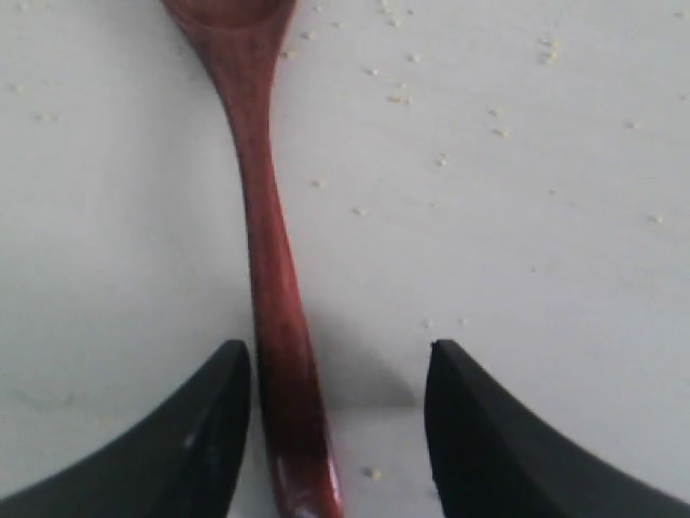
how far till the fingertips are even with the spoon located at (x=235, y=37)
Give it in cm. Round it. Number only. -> 5
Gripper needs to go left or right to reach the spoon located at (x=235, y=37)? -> left
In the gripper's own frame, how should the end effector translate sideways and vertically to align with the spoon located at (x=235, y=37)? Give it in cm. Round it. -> left 3, up 7
